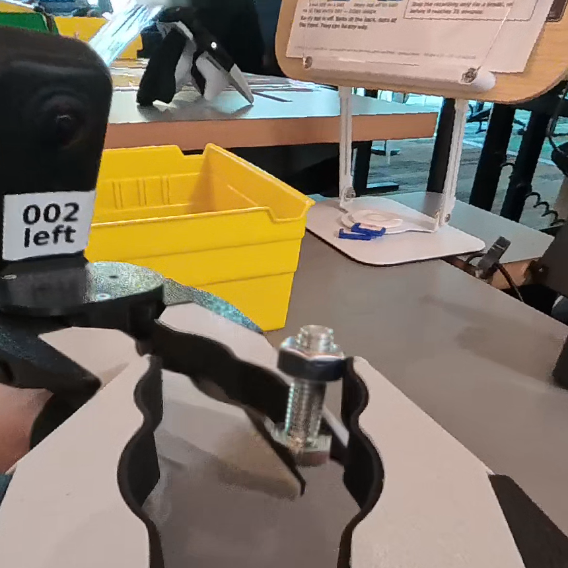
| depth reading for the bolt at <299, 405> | 138 millimetres. |
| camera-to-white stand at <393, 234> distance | 656 millimetres. |
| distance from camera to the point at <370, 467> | 95 millimetres. |
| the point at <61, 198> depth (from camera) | 225 millimetres. |
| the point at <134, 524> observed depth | 75 millimetres. |
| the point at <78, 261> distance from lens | 243 millimetres. |
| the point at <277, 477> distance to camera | 133 millimetres. |
